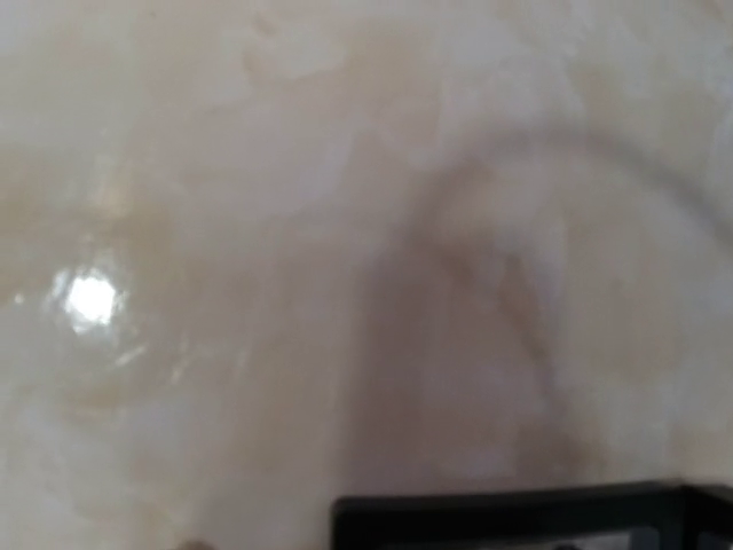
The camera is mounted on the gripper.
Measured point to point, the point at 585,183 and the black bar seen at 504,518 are 7 cm apart.
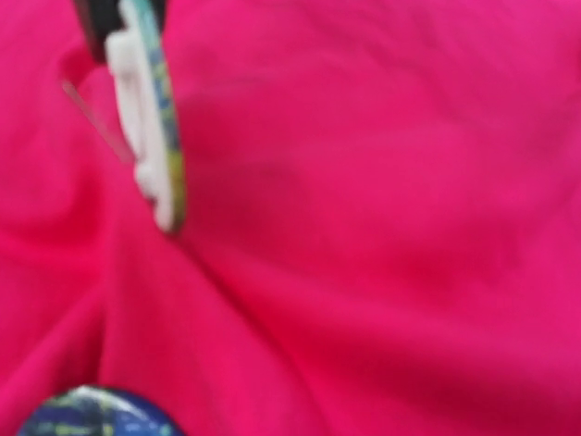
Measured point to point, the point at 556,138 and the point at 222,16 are 16 cm apart.
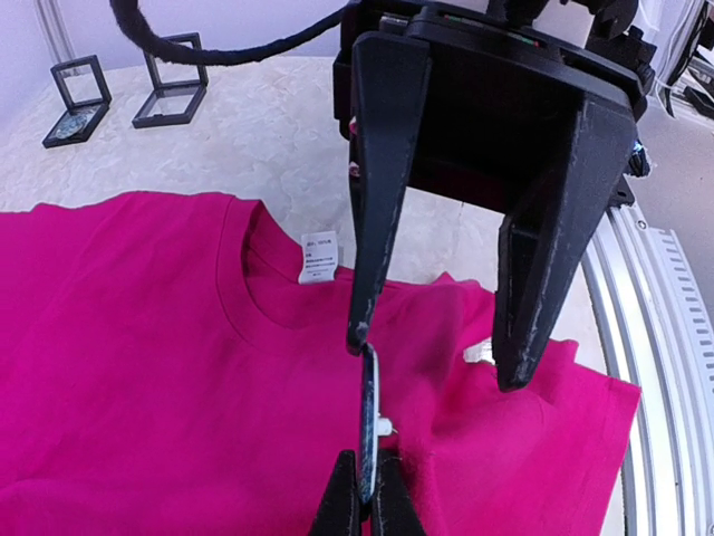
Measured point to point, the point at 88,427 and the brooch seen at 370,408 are 21 cm apart.
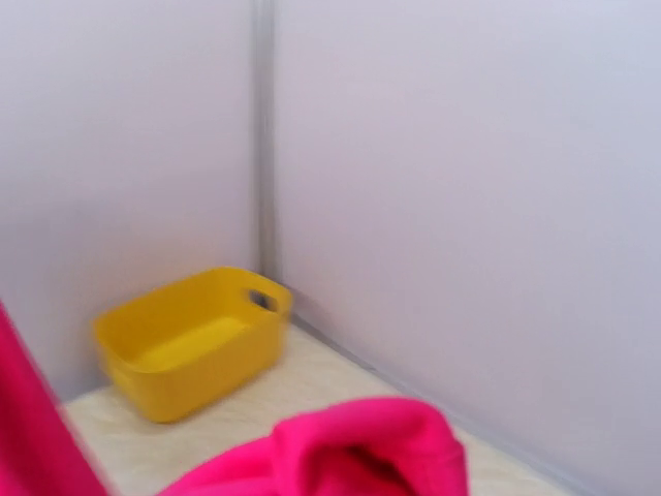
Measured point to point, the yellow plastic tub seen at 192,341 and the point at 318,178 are 38 cm apart.
